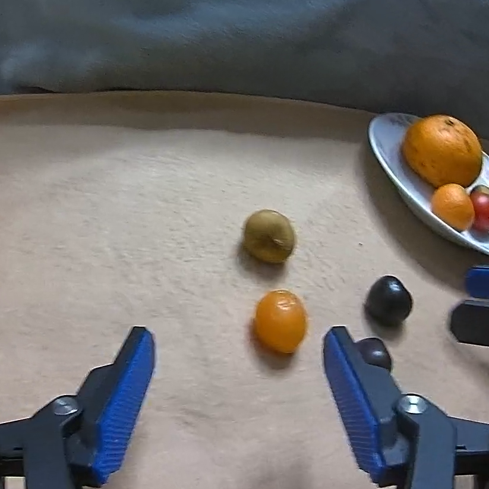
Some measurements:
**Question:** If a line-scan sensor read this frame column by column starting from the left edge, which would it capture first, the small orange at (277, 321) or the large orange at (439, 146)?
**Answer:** the small orange

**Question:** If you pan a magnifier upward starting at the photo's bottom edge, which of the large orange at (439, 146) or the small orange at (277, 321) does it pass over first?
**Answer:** the small orange

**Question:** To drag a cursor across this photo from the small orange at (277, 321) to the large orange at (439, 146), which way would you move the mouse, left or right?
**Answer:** right

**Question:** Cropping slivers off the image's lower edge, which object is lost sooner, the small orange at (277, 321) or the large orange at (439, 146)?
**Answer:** the small orange

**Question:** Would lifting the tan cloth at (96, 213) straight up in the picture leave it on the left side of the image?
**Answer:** yes

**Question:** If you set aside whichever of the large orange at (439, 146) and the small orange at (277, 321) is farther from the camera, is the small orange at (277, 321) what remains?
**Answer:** yes

